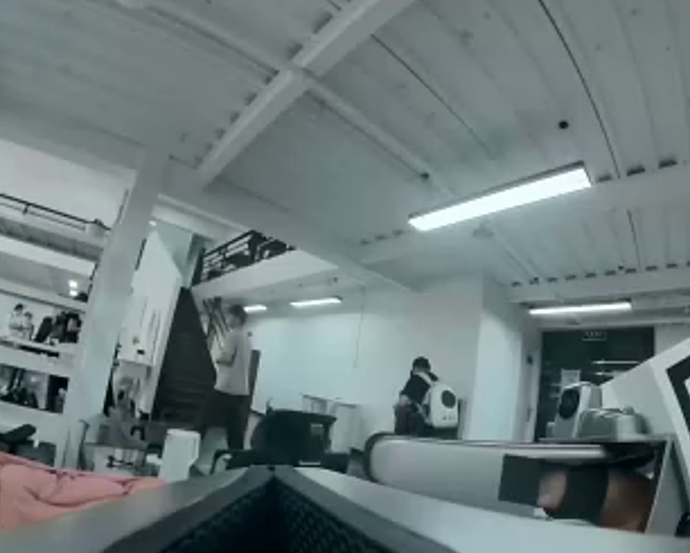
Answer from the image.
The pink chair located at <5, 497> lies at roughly 0.520 metres from the camera.
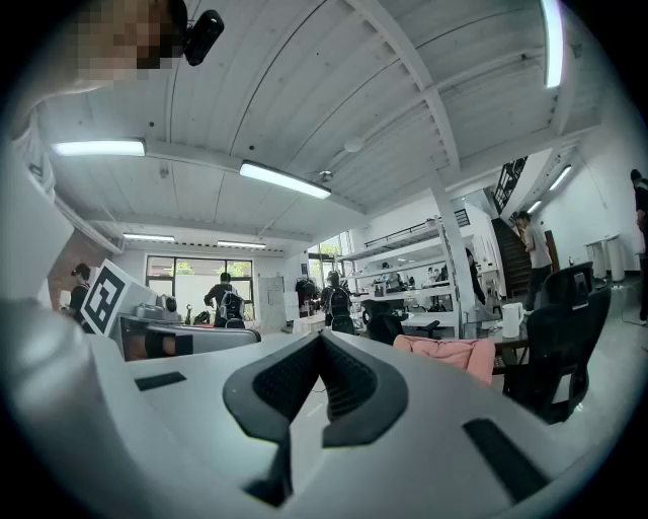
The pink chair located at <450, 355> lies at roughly 0.641 metres from the camera.
